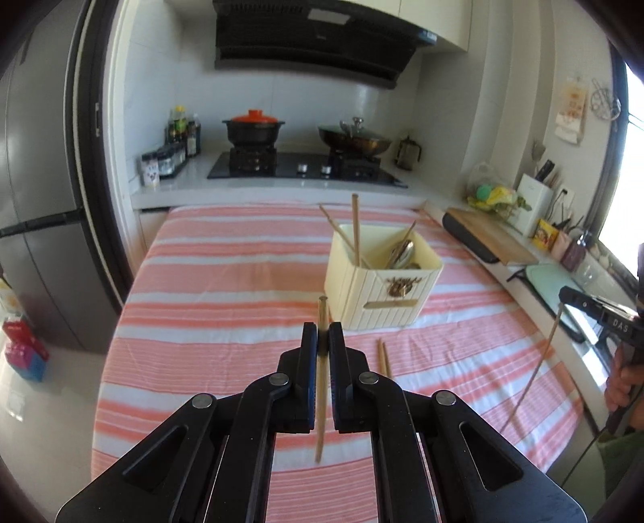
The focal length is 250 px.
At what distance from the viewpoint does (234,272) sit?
461mm

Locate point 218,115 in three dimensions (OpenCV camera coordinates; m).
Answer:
(-0.487, -0.726, 0.970)

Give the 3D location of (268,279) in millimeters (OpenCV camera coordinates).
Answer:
(-95, 26, 458)

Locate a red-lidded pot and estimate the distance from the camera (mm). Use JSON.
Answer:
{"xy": [253, 128], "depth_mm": 785}

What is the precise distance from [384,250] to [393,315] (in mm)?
125

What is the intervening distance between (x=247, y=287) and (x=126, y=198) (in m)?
0.523

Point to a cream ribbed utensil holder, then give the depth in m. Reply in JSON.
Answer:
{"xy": [382, 297], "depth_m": 0.356}

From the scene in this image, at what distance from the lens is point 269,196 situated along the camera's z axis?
2.362 ft

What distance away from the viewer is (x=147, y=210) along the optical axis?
2.112ft

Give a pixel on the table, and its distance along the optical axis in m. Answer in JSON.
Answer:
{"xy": [226, 281], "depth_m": 0.437}

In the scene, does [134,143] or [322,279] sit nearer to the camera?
[322,279]

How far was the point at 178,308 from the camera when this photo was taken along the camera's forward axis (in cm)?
36.6

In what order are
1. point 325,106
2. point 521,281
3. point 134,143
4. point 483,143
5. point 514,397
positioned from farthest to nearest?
point 325,106
point 483,143
point 134,143
point 521,281
point 514,397

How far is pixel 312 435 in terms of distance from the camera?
0.248 meters

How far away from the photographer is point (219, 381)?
0.937ft

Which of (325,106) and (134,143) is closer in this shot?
(134,143)

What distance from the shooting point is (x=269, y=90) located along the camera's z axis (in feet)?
3.157

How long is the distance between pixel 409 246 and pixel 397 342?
6.76 inches

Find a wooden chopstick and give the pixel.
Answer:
[319, 406]

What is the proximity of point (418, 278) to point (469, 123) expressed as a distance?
0.930m

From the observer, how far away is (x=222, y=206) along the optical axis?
681mm
